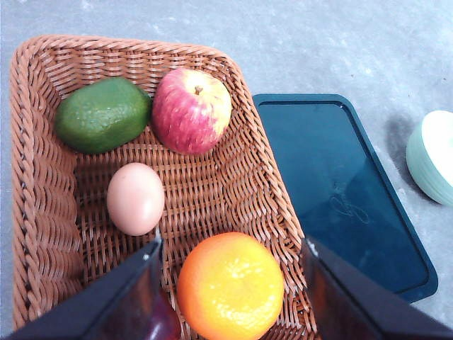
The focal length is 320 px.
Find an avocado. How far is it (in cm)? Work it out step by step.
Pixel: (102, 114)
Endpoints: (57, 136), (148, 95)
Size in the image = sqrt((148 - 57)**2 + (136 - 95)**2) = 100 px
Real size ~ 8.1 cm
Depth = focal length * real size / size in the image = 320 * 8.1 / 100 = 25.9 cm
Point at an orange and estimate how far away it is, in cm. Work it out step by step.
Pixel: (231, 285)
Endpoints: (177, 286), (284, 286)
Size in the image = 284 - 177 = 107 px
Real size ~ 7.7 cm
Depth = focal length * real size / size in the image = 320 * 7.7 / 107 = 23.0 cm
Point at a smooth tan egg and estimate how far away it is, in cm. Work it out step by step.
Pixel: (135, 199)
Endpoints: (135, 162), (135, 235)
Size in the image = 235 - 162 = 73 px
Real size ~ 5.8 cm
Depth = focal length * real size / size in the image = 320 * 5.8 / 73 = 25.4 cm
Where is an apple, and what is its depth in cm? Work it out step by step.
Pixel: (192, 109)
Endpoints: (185, 154), (197, 71)
Size in the image = sqrt((197 - 185)**2 + (154 - 71)**2) = 84 px
Real size ~ 7.6 cm
Depth = focal length * real size / size in the image = 320 * 7.6 / 84 = 29.0 cm
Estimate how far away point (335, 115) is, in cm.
44.0
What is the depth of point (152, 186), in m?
0.26
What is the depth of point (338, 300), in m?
0.09
